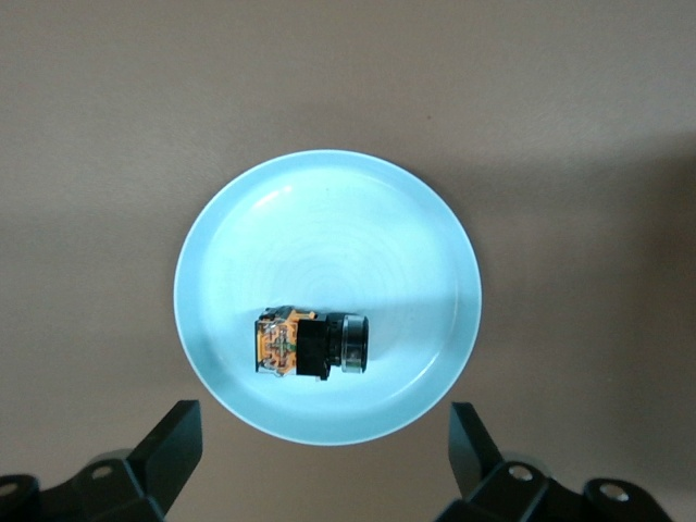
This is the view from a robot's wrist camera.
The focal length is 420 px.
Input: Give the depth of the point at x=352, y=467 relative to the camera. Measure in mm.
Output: 300
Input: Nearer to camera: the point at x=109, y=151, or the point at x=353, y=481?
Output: point at x=109, y=151
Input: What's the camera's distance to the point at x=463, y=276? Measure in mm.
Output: 258
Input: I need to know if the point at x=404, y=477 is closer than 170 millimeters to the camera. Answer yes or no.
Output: No
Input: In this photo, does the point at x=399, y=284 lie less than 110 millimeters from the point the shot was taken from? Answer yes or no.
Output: No
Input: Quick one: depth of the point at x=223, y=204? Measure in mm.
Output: 247
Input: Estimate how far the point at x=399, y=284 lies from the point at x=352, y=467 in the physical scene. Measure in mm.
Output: 139
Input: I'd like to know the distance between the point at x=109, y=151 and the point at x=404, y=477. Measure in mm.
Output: 293
